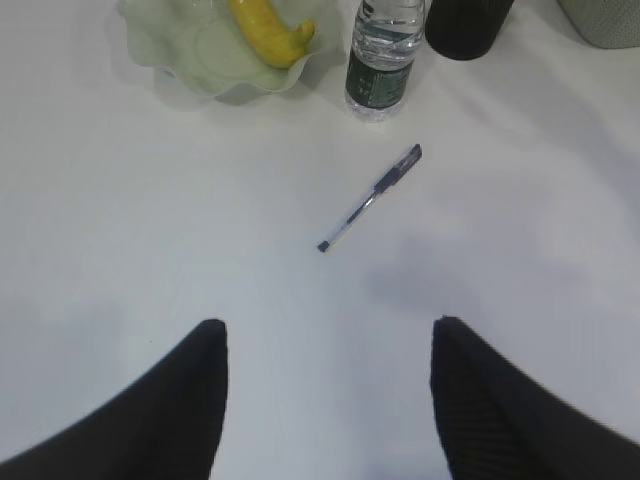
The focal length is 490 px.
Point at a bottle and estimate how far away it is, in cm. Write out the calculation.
Pixel: (390, 25)
Edge pixels: (350, 53), (412, 63)
Apparent span = √((412 - 350)² + (63 - 53)²) = 63 px
Physical span ≈ 5.6 cm
Distance from the camera = focal length × physical span / apparent span = 490 × 5.6 / 63 = 43.6 cm
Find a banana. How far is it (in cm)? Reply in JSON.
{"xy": [276, 44], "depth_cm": 48.7}
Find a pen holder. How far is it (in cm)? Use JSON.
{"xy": [463, 27], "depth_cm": 51.1}
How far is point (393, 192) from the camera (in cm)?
47.8
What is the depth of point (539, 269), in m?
0.455
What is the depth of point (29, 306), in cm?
41.5
